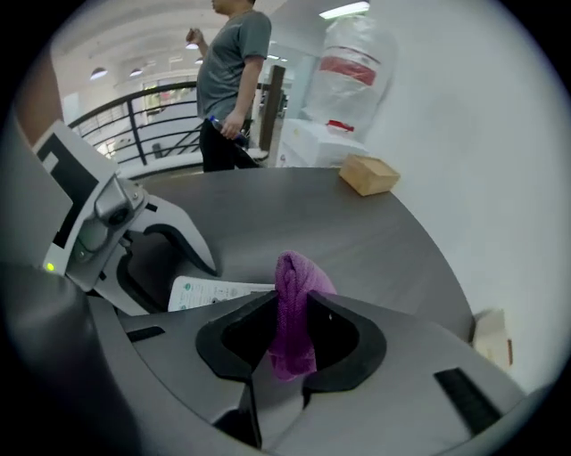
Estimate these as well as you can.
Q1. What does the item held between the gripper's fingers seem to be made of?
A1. It seems to be made of soft, fuzzy fabric.

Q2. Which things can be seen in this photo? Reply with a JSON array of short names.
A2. ["purple cloth", "black gripper fingers", "grey table", "white and black robotic device", "white flat object with small print", "tan block", "large clear water jug", "standing person", "black railing", "ceiling lights", "white wall"]

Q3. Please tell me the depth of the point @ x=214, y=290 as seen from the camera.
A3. 131 mm, roughly.

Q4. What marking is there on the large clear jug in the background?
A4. It has a red band or label around it.

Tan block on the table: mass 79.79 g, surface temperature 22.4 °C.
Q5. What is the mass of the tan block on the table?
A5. 79.79 g

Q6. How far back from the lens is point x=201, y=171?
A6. About 1406 mm.

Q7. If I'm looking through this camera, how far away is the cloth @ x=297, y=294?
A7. 105 mm, roughly.

